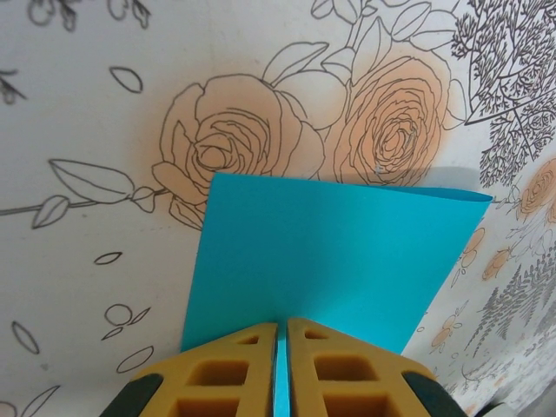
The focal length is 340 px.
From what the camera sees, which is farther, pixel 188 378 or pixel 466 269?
pixel 466 269

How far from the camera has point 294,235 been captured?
77 mm

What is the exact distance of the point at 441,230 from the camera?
104 mm

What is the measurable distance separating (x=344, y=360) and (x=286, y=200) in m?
0.036

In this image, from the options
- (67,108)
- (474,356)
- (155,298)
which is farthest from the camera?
(474,356)

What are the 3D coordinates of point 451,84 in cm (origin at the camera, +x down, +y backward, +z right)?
(-3.1, -8.4, 4.4)

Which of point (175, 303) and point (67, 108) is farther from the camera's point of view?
point (175, 303)

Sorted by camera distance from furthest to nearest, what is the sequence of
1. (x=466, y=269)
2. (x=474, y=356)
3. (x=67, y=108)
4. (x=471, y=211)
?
(x=474, y=356) > (x=466, y=269) > (x=471, y=211) > (x=67, y=108)

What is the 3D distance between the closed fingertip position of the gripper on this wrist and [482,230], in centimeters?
9.4

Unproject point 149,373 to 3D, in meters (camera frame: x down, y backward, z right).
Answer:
(0.031, -0.064, -0.024)

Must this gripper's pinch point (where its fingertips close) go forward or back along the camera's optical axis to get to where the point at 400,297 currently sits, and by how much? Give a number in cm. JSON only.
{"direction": "forward", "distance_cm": 1.8}

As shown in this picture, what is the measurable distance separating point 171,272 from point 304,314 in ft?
0.133

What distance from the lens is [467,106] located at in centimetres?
9.2

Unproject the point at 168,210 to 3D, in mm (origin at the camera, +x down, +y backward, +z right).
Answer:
(0, -61, -19)

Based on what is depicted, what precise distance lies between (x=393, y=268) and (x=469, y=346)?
0.146 metres

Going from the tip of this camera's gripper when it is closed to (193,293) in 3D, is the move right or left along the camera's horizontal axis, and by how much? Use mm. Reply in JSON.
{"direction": "left", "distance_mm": 19}

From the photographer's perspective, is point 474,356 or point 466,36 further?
point 474,356

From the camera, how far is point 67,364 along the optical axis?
0.065 m

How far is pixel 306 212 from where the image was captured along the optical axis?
0.075 metres

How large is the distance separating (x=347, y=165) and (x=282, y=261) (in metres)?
0.027

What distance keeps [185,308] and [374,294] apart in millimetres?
58

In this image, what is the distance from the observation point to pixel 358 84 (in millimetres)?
69

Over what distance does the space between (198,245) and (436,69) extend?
67 millimetres

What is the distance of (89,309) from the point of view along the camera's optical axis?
6.2cm

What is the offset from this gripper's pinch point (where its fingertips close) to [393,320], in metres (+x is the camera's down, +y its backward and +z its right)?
(0.003, -0.024, 0.039)

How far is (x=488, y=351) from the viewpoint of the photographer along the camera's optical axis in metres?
0.236

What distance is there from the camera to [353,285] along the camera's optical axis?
0.096 m
